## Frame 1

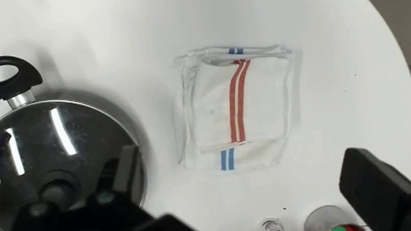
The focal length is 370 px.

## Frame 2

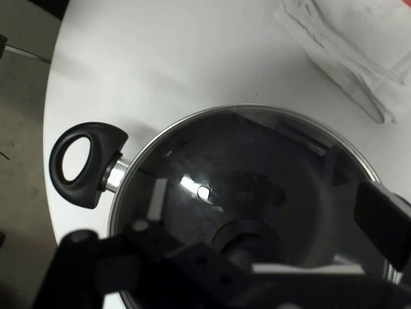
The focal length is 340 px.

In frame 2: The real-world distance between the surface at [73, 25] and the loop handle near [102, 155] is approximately 19 cm.
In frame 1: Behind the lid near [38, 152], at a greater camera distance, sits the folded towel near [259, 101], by 10 cm.
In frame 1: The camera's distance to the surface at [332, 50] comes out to 64 cm.
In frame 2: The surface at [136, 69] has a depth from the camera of 40 cm.
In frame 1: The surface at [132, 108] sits 61 cm from the camera.
